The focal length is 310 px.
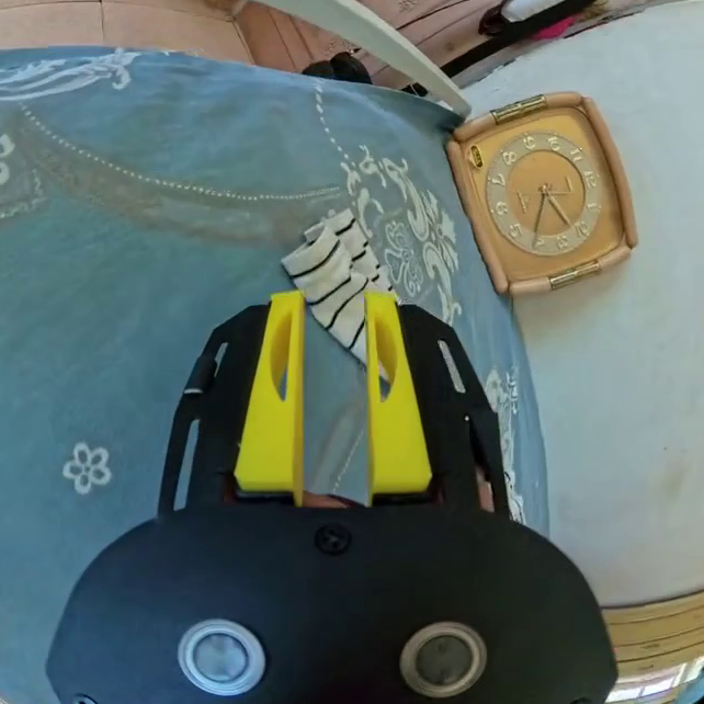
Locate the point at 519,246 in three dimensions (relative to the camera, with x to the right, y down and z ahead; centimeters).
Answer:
(36.3, -21.5, 58.3)

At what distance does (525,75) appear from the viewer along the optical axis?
461 mm

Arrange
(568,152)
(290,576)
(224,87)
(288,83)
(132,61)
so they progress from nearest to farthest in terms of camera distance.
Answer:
(290,576) < (132,61) < (224,87) < (288,83) < (568,152)

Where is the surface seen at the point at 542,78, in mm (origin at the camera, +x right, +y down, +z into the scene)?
(461, -605, 448)

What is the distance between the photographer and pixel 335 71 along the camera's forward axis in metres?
0.560

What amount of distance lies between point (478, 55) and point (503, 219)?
0.439 metres

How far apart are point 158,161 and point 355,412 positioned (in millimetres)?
253

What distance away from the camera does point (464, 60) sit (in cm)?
51.1

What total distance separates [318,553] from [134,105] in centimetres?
25.4

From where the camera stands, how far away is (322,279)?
0.230 m

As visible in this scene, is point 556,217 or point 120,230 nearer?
point 120,230

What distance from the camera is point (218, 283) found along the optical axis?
18.7 centimetres

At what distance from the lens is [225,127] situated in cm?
18.6

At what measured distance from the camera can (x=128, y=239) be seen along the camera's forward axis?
142 millimetres

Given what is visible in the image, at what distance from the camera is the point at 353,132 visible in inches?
12.45

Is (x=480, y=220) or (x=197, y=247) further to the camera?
(x=480, y=220)

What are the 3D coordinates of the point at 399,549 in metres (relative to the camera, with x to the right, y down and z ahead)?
(0.009, 0.037, 0.051)

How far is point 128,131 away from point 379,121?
0.357 metres

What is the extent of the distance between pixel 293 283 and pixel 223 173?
10.0cm

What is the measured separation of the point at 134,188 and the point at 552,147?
2.352 feet

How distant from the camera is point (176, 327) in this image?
164mm

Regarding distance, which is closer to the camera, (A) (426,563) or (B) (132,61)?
(A) (426,563)

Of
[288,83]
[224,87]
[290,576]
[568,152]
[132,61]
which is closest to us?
[290,576]
